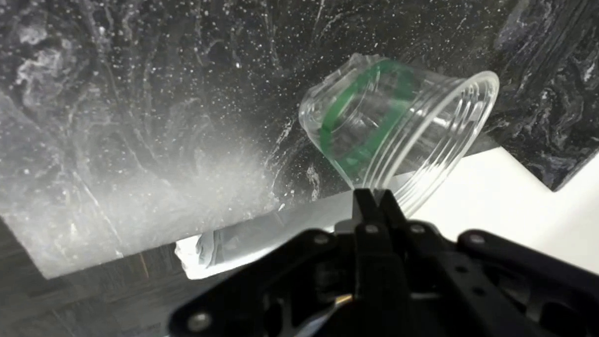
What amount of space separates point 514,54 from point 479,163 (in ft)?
0.704

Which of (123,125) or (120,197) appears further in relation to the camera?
(120,197)

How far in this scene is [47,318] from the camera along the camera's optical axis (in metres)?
1.630

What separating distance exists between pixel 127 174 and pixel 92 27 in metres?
0.114

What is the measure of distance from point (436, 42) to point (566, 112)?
0.266 metres

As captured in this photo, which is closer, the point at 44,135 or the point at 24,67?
the point at 24,67

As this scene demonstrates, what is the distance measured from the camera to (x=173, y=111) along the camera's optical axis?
254 mm

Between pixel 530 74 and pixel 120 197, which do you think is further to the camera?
pixel 530 74

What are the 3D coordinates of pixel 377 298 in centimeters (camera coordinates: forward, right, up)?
(8.5, 1.9, -3.1)

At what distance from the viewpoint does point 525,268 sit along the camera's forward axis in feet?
0.341

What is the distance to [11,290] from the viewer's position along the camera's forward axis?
1.405 metres

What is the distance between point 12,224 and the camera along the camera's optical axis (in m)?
0.259

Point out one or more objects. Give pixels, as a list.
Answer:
- clear cup (364, 118)

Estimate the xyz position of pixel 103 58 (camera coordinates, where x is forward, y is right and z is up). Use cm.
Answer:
(20.9, -11.1, 6.2)

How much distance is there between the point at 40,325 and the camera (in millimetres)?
1649

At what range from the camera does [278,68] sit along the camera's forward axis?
0.883 ft

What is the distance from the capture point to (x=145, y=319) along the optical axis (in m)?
2.045

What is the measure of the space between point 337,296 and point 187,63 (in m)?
0.177
